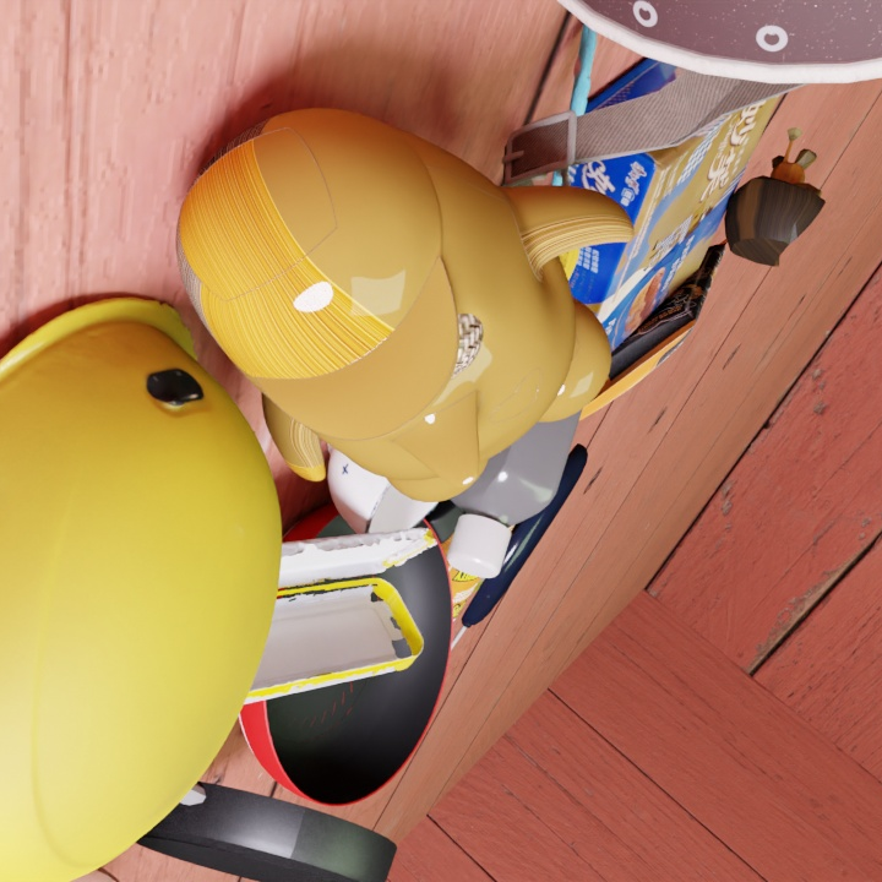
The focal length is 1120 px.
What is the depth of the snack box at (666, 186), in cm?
76.7
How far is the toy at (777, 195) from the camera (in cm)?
79.4
